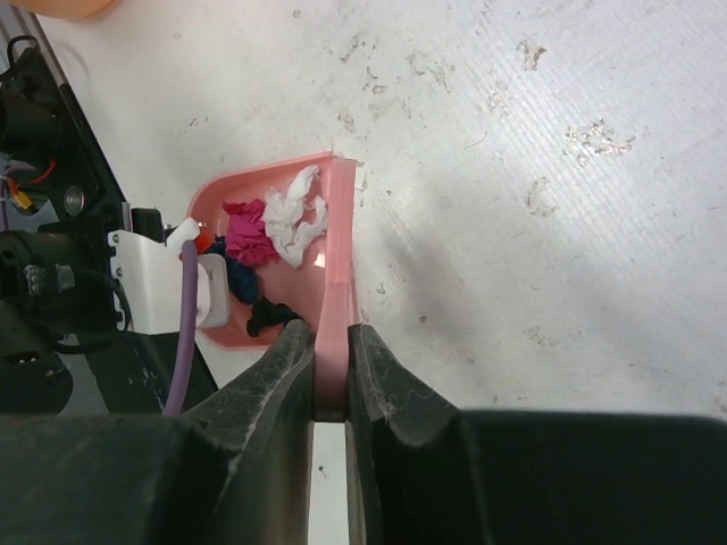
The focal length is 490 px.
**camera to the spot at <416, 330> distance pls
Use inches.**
approx. 14.0 inches

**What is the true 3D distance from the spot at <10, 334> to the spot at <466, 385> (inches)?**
approx. 10.5 inches

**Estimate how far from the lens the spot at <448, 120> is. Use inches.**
approx. 13.5 inches

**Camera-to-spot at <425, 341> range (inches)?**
approx. 13.9 inches

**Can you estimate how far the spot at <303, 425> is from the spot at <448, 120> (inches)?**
approx. 11.3 inches

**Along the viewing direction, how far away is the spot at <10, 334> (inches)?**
approx. 8.2 inches

